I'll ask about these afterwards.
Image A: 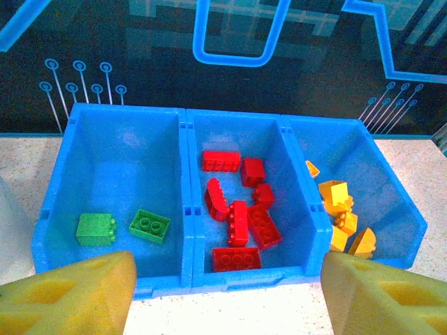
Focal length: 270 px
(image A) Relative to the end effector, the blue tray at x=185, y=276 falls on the left.
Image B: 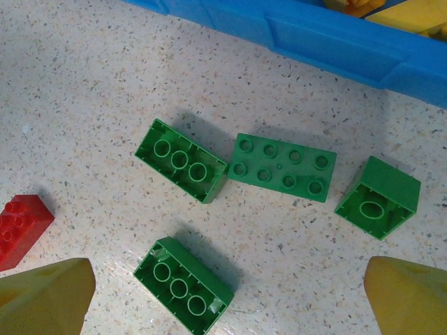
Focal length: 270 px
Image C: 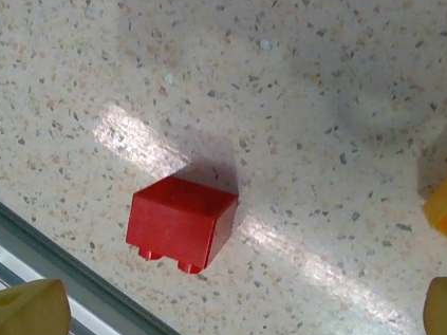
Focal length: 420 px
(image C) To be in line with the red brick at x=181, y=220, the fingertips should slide 2.1 cm left.
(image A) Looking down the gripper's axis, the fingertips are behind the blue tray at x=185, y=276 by 14.1 cm.
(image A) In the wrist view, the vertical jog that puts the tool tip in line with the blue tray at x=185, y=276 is 16.7 cm down.
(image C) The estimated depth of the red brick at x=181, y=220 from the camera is 14.2 cm.
